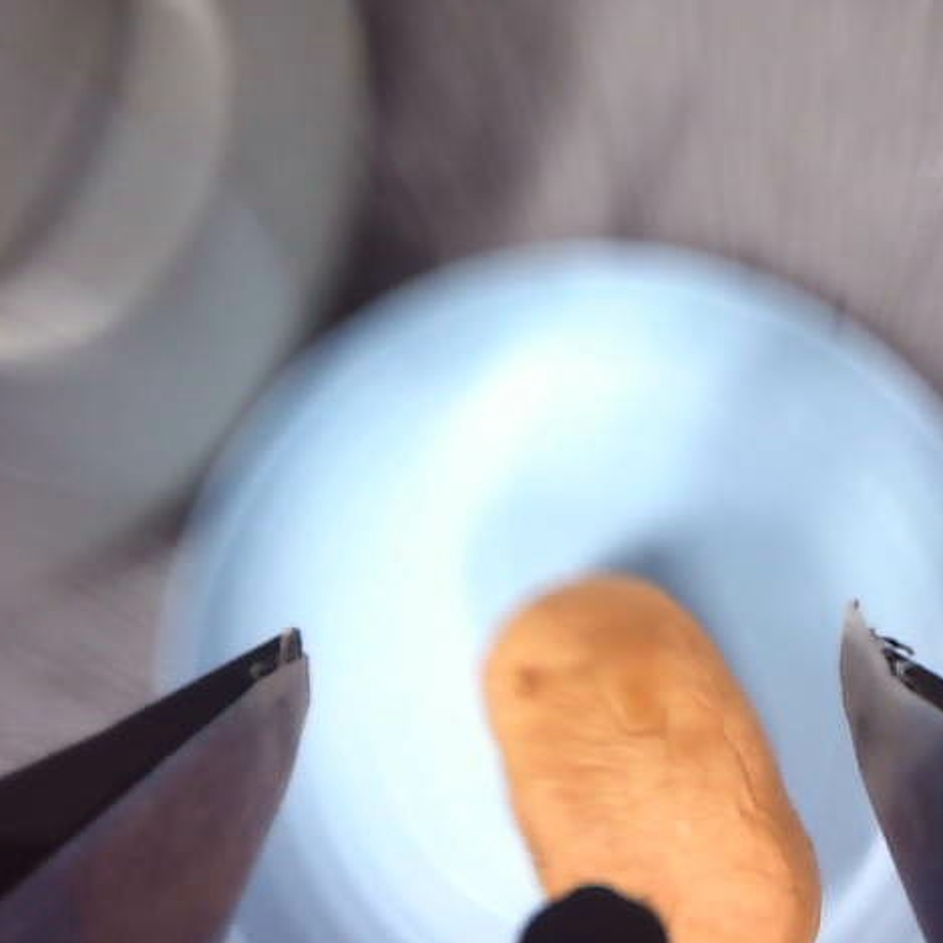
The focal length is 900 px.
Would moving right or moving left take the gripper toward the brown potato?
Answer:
right
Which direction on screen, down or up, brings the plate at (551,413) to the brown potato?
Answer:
down
